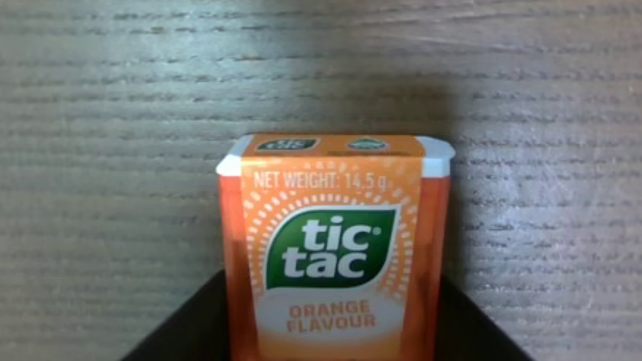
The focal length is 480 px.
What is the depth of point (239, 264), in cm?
7.8
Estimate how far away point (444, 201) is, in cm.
7.7
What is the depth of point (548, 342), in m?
0.099
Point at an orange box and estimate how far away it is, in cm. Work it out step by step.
Pixel: (334, 198)
Opposite edges: (226, 261), (440, 261)
Apparent size = 440 - 226 = 214 px
Physical size ~ 3.5 cm
Depth = focal length * physical size / apparent size = 480 * 3.5 / 214 = 7.9 cm
